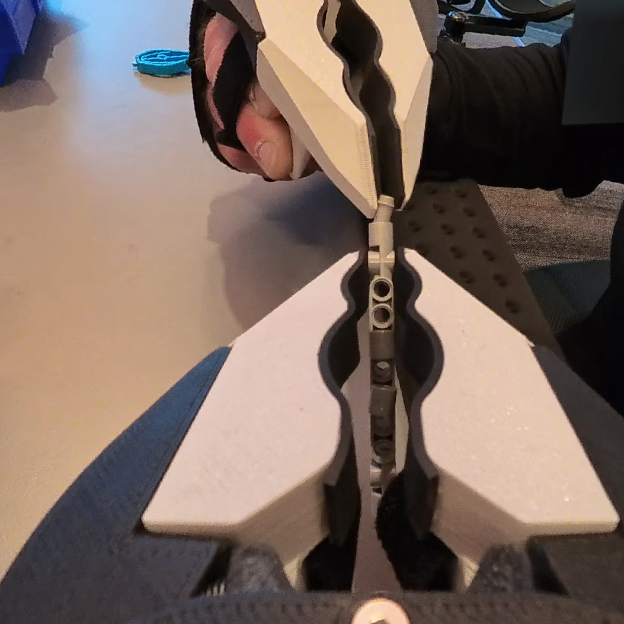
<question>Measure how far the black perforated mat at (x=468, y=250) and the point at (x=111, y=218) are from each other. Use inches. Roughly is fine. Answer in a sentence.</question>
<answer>The segment joining the black perforated mat at (x=468, y=250) and the point at (x=111, y=218) has a length of 8 in.</answer>
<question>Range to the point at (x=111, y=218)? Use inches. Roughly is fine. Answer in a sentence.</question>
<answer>From the lens, the point at (x=111, y=218) is about 11 in away.</answer>
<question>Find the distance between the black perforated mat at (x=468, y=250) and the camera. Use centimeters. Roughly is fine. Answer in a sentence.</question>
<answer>The black perforated mat at (x=468, y=250) appears at a camera distance of 29 cm.</answer>
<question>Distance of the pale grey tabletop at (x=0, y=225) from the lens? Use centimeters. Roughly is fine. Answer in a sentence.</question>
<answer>In camera coordinates, the pale grey tabletop at (x=0, y=225) has a depth of 27 cm.</answer>
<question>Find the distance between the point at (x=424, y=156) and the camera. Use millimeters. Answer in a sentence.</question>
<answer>The range from the camera to the point at (x=424, y=156) is 330 mm.</answer>
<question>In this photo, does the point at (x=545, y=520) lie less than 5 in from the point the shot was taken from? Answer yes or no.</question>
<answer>yes</answer>
